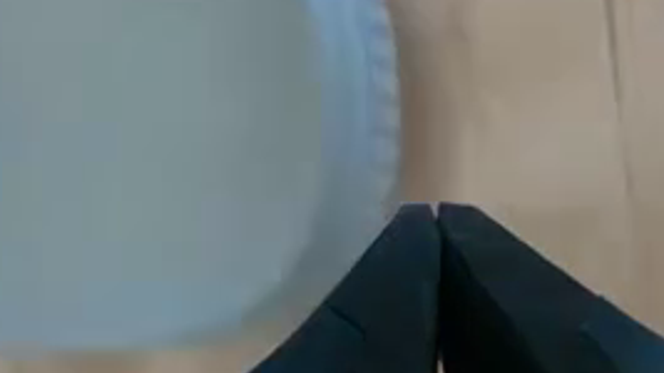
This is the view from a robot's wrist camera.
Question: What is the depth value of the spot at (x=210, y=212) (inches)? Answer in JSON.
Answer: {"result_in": 5.4}

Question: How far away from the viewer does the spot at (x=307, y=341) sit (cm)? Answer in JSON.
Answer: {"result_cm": 6.8}

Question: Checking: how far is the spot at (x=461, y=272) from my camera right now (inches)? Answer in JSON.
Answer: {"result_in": 3.3}

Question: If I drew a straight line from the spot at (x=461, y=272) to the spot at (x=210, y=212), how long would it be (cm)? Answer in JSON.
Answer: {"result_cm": 6.3}

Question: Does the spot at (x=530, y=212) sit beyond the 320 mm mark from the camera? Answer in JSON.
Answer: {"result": false}

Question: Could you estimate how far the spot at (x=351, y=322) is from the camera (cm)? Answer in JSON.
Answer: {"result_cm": 7.1}

